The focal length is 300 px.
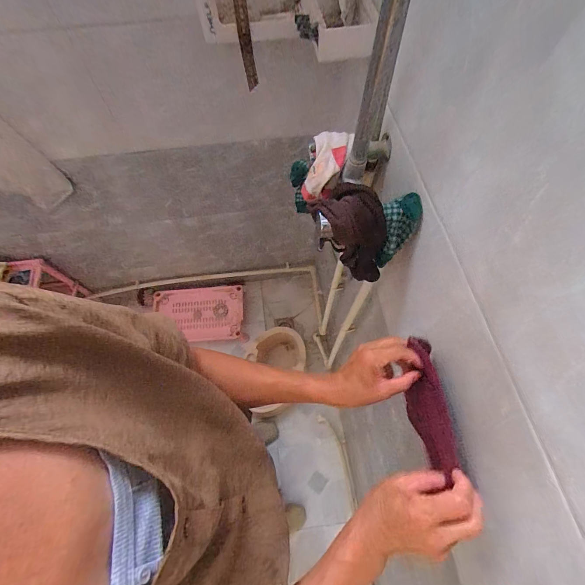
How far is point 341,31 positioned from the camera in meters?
0.478

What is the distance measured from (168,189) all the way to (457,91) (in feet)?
3.159

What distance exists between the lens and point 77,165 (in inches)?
36.20

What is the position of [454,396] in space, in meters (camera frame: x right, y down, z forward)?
(0.218, 0.140, 0.402)

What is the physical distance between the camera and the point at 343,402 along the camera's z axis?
409mm

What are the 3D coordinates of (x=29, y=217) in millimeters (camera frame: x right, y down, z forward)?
(-956, -271, 1087)

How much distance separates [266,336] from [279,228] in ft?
1.626

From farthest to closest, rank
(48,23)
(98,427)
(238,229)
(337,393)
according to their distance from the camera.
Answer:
(238,229), (48,23), (337,393), (98,427)

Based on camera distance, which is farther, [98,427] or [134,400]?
[134,400]

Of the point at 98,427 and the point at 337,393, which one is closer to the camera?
the point at 98,427

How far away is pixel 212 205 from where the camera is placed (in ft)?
3.768

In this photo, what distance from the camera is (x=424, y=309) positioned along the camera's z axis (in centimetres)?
44.8

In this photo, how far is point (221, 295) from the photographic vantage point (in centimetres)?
154.6

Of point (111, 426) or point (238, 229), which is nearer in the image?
point (111, 426)

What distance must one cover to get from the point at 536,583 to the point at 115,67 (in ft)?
3.868

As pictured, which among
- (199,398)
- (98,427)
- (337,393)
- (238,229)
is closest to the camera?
(98,427)

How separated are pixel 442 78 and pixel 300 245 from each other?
3.514 ft

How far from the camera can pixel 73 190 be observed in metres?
0.979

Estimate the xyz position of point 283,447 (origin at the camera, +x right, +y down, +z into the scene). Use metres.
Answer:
(-0.042, 0.700, 1.347)

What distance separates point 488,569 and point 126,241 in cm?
143.6

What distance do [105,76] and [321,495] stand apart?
62.65 inches

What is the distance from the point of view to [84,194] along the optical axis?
1.001 metres

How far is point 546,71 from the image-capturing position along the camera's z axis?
227 mm
